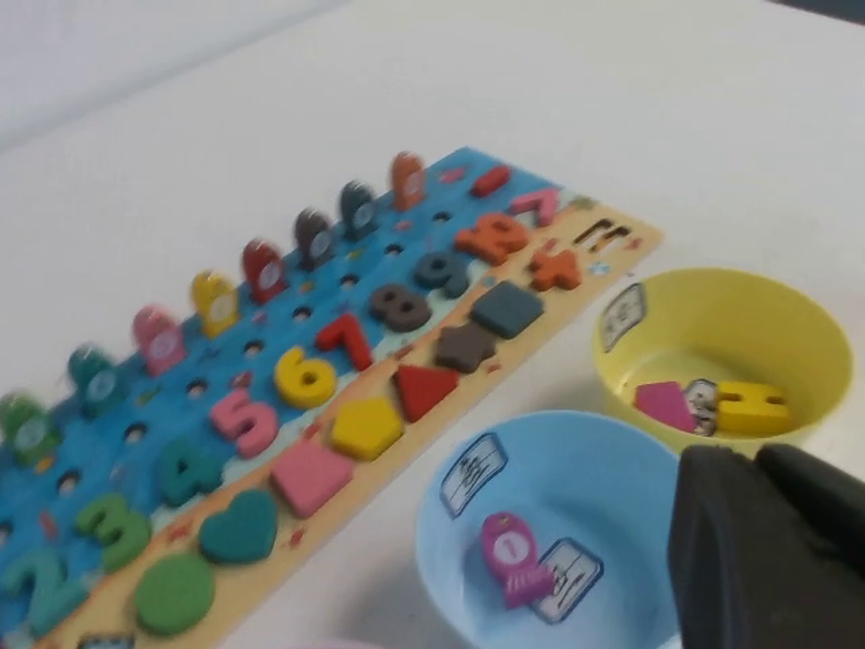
- I'm trying to tell which is farther from the camera, the magenta-pink block at x=307, y=473 or the board.
- The board.
- Give me the width of the magenta-pink block at x=307, y=473, please. (in mm)
- 34 mm.
- I'd like to know the distance between the yellow bowl at x=689, y=325 and the board at x=560, y=246. (in mm)
- 121 mm.
